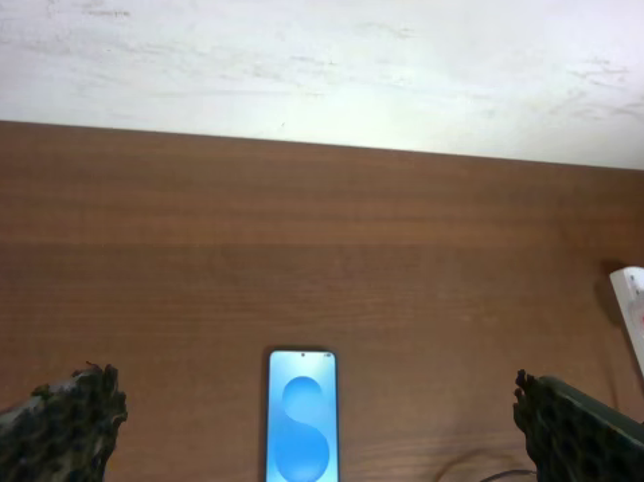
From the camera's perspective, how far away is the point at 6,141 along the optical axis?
1.618ft

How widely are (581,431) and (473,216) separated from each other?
583mm

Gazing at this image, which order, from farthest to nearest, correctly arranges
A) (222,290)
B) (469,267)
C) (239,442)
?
(469,267)
(222,290)
(239,442)

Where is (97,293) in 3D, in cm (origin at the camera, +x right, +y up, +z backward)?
(-23.4, -5.5, -45.6)

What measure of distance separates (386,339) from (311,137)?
28.3 cm

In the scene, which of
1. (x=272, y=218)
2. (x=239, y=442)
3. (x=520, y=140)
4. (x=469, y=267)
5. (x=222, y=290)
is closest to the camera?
(x=239, y=442)

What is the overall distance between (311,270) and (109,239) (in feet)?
0.750

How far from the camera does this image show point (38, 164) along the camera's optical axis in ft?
1.620

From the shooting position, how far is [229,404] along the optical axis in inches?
17.59

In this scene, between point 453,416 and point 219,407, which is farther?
point 453,416

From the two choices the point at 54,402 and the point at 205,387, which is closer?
the point at 54,402

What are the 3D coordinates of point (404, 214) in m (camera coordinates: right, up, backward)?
(0.112, 0.037, -0.598)

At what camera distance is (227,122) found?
547mm

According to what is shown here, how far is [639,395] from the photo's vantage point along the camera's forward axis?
58.1 cm

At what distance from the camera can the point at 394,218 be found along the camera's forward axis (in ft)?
1.939

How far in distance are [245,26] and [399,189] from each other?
0.985ft

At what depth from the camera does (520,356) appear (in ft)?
1.830

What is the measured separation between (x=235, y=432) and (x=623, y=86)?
24.58 inches

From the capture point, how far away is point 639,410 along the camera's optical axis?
1.877 ft

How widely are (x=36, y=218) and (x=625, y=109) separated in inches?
29.88

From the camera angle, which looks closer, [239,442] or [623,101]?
[239,442]

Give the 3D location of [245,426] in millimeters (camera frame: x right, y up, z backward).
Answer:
(-78, -188, -442)

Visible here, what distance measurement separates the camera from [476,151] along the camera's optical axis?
26.12 inches
